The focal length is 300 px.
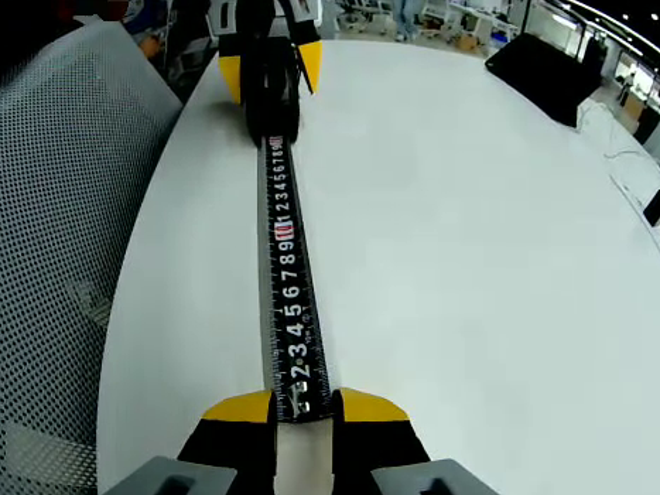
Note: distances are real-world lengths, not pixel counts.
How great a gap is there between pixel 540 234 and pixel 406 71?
0.316m

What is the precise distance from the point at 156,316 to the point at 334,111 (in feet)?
0.823

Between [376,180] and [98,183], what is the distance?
232 millimetres

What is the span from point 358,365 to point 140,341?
0.387ft

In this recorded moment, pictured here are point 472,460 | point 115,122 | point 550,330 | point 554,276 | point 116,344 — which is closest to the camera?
point 472,460

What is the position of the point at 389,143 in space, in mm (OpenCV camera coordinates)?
(54, -93, 254)

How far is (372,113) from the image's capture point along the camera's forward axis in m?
0.287

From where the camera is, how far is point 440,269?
0.176 m

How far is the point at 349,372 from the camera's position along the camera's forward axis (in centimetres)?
13.7

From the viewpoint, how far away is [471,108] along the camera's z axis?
0.325 metres

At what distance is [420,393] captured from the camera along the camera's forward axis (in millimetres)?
132

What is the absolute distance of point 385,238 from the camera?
18.8 cm

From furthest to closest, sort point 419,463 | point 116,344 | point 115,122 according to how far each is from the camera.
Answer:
1. point 115,122
2. point 116,344
3. point 419,463

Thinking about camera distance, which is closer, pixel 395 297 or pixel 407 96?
pixel 395 297

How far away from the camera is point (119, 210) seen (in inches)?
8.36

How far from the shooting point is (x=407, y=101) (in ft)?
1.032

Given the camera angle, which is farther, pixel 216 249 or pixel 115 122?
pixel 115 122

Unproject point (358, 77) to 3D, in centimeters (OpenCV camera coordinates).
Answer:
(4.2, -22.6, 35.2)

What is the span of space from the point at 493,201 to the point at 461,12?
4708 mm

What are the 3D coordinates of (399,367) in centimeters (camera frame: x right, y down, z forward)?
(3.6, 6.0, 14.0)

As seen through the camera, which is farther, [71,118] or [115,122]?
[115,122]

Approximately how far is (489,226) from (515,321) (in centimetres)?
7.5

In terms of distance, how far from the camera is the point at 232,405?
8.4cm
